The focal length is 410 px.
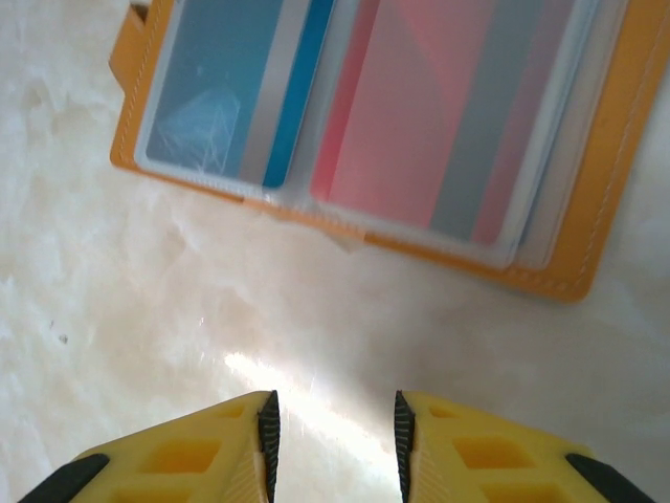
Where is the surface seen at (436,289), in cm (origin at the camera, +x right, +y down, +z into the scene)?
(2.8, 0.9, 11.5)

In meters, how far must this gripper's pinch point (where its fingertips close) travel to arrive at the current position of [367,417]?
0.032

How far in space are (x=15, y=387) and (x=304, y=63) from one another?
18.9 centimetres

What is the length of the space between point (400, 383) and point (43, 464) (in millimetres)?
164

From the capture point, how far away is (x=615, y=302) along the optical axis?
9.9cm

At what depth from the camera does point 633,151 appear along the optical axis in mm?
97

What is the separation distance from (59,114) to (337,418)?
0.571 feet

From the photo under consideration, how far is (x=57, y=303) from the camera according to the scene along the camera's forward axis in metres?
0.176

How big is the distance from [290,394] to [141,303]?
0.070 m

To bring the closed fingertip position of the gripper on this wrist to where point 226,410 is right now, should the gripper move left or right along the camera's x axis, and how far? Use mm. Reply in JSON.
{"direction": "left", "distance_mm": 22}

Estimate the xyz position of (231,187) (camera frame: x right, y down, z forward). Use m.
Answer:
(-0.031, -0.021, 0.125)

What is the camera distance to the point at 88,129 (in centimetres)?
17.2

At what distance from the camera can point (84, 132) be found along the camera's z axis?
0.173 m

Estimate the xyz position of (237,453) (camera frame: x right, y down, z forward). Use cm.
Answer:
(-1.6, 3.2, 6.7)

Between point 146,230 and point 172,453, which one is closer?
point 172,453

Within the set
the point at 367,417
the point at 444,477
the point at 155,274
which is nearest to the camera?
the point at 444,477

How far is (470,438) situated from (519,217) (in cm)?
6.2

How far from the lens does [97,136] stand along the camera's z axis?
0.556 ft

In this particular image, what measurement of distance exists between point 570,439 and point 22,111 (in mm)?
249

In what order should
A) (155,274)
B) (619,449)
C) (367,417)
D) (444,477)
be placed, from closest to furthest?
(444,477)
(619,449)
(367,417)
(155,274)

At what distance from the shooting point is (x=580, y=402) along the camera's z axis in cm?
10.1

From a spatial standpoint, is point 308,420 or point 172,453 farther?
point 308,420

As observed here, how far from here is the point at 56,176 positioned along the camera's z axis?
17.9cm

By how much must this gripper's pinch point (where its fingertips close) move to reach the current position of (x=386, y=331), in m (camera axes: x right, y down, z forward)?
(0.014, -0.013, 0.027)

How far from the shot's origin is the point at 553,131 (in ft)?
0.346

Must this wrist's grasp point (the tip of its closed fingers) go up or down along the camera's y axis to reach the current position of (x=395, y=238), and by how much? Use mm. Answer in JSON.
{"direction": "up", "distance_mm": 40}

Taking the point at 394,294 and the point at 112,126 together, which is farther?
the point at 112,126
